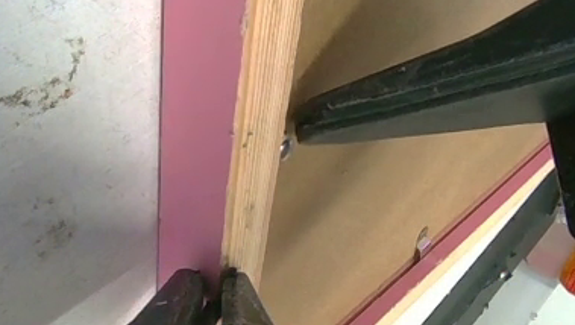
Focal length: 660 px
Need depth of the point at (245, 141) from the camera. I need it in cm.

12.4 cm.

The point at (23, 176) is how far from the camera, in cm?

11.2 cm.

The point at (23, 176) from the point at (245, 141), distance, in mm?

41 mm.

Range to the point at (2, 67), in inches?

3.9 in.

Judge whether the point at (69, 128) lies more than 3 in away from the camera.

Yes.

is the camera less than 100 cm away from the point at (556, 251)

Yes.

